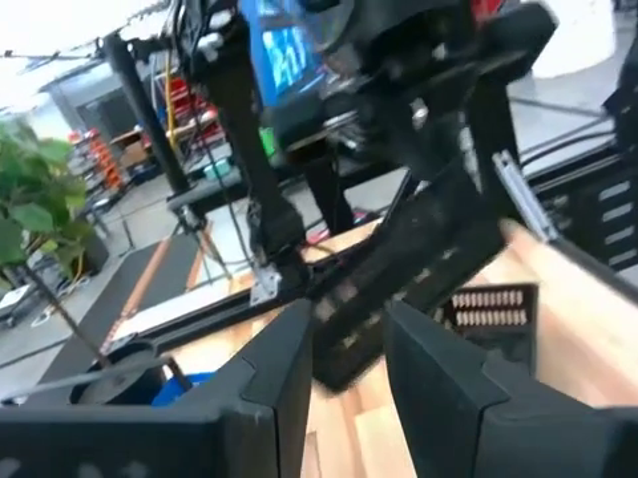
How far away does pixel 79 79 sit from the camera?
479.1cm

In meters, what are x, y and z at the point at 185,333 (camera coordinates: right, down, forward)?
(-0.235, 0.166, 0.746)

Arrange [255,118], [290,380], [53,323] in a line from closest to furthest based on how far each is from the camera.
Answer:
[290,380]
[255,118]
[53,323]

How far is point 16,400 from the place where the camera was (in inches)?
16.46

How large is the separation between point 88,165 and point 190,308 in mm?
5072

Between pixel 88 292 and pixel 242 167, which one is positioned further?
pixel 88 292

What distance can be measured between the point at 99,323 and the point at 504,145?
3.33 m

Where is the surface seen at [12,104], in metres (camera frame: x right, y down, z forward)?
(-3.366, -1.482, 4.612)

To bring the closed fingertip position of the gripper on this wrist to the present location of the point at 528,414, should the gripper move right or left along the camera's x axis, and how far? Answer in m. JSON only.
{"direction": "right", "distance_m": 0.017}

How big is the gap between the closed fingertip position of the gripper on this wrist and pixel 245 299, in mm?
685

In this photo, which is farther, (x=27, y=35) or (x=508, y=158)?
(x=27, y=35)

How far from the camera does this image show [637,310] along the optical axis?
45.2cm

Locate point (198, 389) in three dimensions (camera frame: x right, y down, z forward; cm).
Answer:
(-1.8, 2.2, 6.2)

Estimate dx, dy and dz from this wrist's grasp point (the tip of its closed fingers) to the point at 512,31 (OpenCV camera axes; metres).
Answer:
(0.112, -0.149, 0.160)

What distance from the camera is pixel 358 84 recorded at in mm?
275

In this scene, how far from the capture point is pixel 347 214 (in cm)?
114.0

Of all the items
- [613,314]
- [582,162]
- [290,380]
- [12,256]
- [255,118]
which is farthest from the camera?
[582,162]

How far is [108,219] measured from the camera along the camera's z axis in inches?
208.41

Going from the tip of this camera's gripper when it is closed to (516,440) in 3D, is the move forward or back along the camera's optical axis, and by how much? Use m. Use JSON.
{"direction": "back", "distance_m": 0.059}

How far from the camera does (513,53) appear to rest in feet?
0.88

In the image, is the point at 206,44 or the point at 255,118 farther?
the point at 255,118

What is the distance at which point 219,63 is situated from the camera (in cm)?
52.3

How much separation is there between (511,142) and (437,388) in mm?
701

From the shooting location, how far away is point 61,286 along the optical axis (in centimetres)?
441.5

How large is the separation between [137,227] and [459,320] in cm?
491.5

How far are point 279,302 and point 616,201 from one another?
1.903ft

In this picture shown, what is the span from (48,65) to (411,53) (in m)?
5.62
